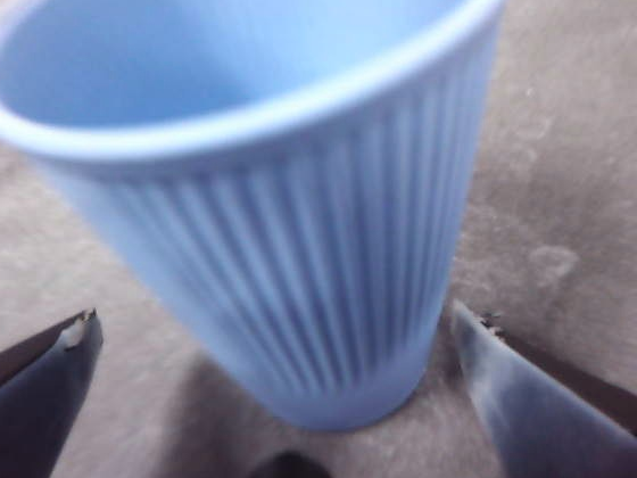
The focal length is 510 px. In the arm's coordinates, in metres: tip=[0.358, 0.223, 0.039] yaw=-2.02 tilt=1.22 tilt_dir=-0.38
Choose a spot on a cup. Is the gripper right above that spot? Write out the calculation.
Cup: at (256, 120)
Where the gripper would land: (294, 370)
Error right in the image ≈ 0.011 m (measured in the arm's xy plane; from this camera angle, the point appears left of the landing spot)
Error up in the image ≈ -0.039 m (measured in the arm's xy plane; from this camera angle, the point appears above the landing spot)
Image right, in the arm's axes = (cos(yaw), sin(yaw)) = (cos(-2.02), sin(-2.02)) = (-0.434, -0.901)
Image up, in the arm's axes = (-sin(yaw), cos(yaw)) = (0.901, -0.434)
Move = error right × image right + error up × image up = 0.011 × (-0.434, -0.901) + (-0.039) × (0.901, -0.434) = (-0.040, 0.007) m
Target = tip + move = (0.358, 0.223) + (-0.040, 0.007) = (0.318, 0.230) m
Distance to move = √((-0.040)² + 0.007²) = 0.041 m
Lined up (within 0.02 m)? 0.041 ≥ 0.02, so no
